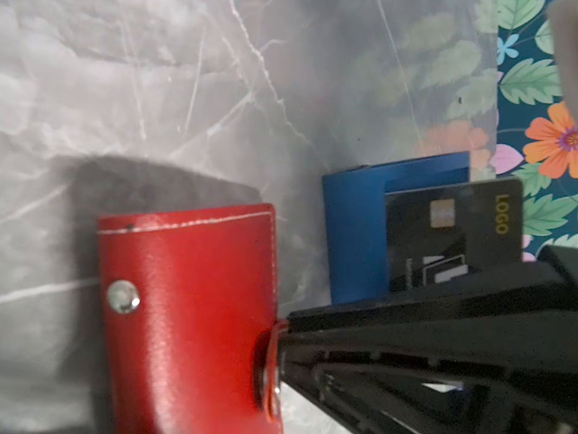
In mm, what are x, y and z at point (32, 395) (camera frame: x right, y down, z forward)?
(-55, 36, 73)

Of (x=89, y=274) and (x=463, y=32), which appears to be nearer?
(x=89, y=274)

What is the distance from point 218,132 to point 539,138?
0.620 m

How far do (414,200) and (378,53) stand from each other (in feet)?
0.319

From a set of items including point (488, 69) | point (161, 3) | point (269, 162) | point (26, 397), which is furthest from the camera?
point (488, 69)

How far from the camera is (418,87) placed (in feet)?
1.080

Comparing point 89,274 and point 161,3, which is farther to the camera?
point 161,3

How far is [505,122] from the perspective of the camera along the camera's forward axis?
0.668m

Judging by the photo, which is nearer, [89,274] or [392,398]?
[89,274]

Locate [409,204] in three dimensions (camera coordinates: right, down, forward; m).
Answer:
(0.048, -0.004, 0.202)

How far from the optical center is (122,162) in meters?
0.097

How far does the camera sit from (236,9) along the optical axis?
14.3 centimetres

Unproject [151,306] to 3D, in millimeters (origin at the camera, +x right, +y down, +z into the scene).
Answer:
(-30, 18, 83)

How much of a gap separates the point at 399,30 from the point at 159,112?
0.222m

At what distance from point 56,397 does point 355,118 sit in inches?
7.63

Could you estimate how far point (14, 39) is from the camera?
0.074m

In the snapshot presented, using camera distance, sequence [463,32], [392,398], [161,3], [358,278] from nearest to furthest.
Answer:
[161,3]
[392,398]
[358,278]
[463,32]

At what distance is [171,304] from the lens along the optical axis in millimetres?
88

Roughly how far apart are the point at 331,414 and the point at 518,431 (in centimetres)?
4.8

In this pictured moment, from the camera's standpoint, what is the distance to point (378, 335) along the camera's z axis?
12.6cm

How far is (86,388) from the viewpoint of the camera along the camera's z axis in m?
0.085

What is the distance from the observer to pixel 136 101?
102 mm

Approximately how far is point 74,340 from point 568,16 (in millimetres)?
130
